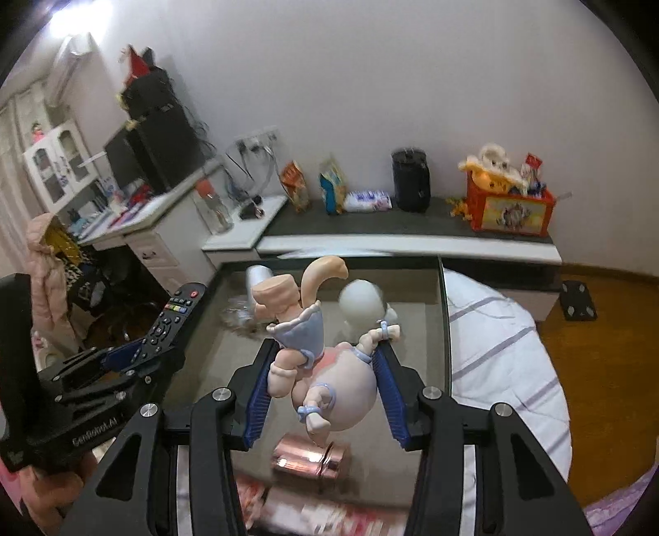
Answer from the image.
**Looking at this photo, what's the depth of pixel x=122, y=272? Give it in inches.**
51.1

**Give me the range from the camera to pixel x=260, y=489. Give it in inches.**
6.1

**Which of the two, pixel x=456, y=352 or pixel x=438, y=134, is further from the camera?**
pixel x=438, y=134

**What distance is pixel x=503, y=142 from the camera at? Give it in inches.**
27.1

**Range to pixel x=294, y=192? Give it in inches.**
40.9

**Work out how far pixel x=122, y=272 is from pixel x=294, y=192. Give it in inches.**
50.3

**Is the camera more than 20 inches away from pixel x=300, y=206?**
Yep.

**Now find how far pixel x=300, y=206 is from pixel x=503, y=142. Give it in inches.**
36.1

